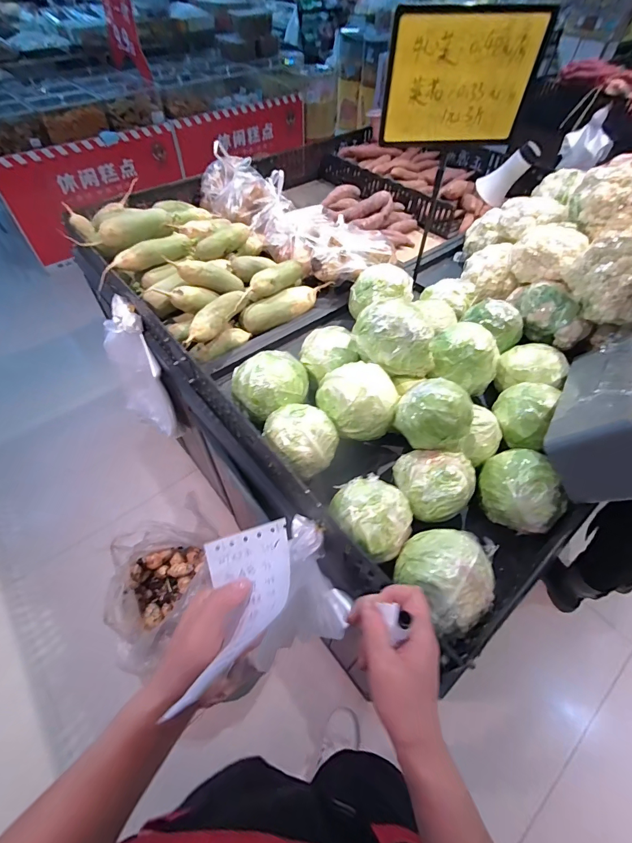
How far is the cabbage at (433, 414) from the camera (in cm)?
68.7
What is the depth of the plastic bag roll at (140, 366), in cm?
110.8
